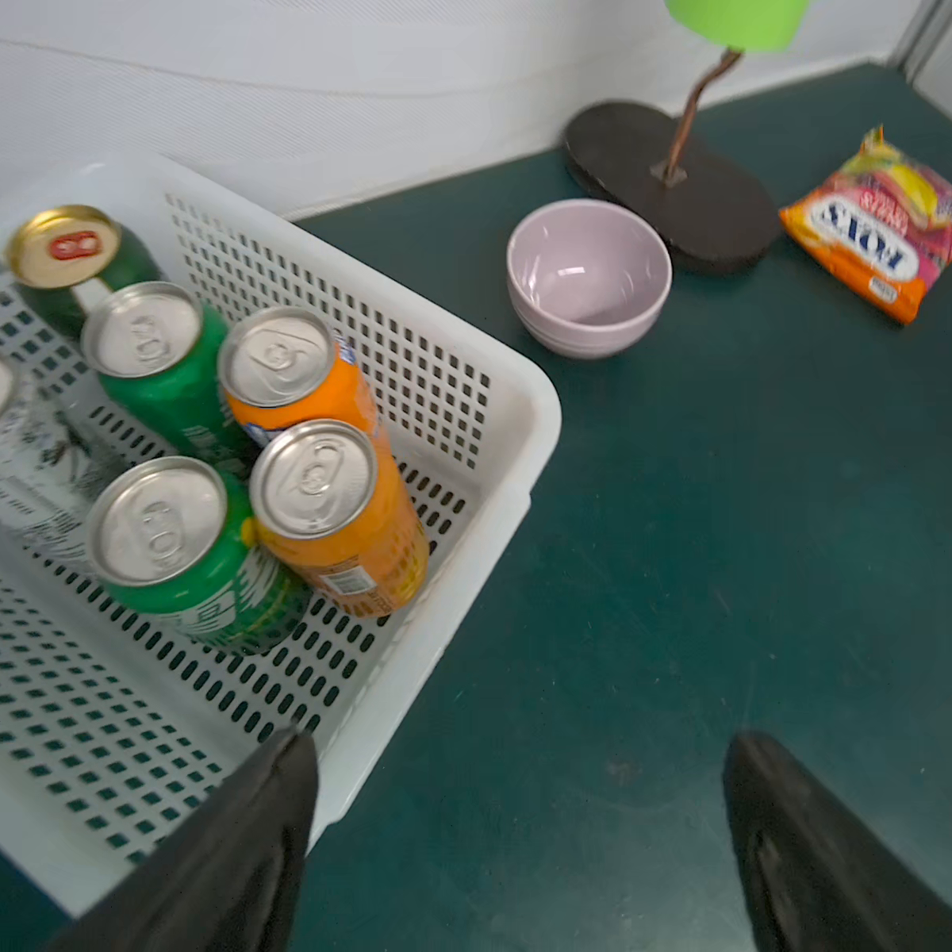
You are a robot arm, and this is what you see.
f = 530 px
EE vertical move in image to aim at the gold-topped can @ 72,255:
up
TCP to the orange can @ 289,374 along tool axis:
174 mm
forward TCP travel left to the bowl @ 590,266:
352 mm
left or right from the jaws to the orange can @ 289,374:
left
side offset from the jaws to the gold-topped can @ 72,255:
left: 225 mm
